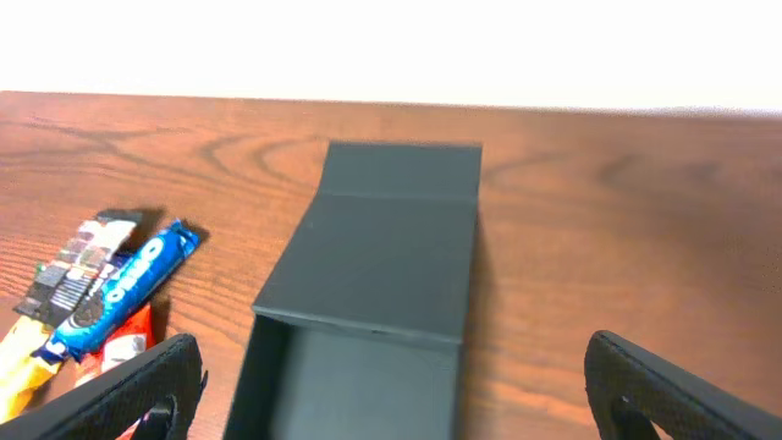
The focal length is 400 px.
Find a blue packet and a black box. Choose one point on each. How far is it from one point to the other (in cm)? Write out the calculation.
Blue packet: pixel (102, 313), depth ≈ 43.8 cm
Black box: pixel (348, 378), depth ≈ 41.6 cm
Difference across the image ≈ 28.5 cm
Depth difference = 43.8 - 41.6 = 2.2 cm
Straight-line distance = √(difference across the image² + depth difference²) = √(28.5² + 2.2²) = 28.6 cm
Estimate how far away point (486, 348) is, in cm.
39.9
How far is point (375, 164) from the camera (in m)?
0.507
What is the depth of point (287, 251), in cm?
43.4
